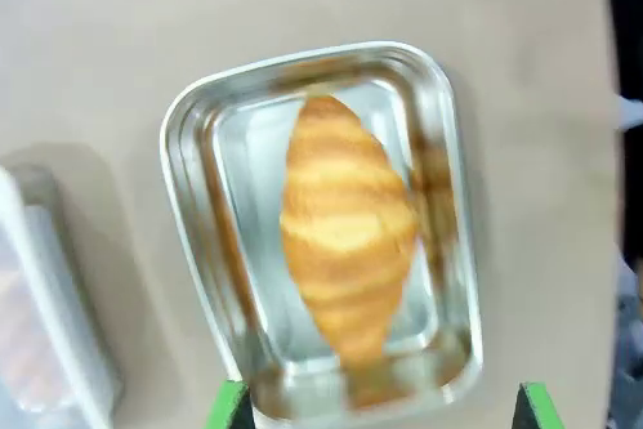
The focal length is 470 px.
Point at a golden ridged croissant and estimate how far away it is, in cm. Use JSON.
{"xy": [348, 217], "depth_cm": 20.7}
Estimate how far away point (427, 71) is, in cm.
19.2
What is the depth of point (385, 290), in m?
0.23
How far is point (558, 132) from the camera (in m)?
0.26
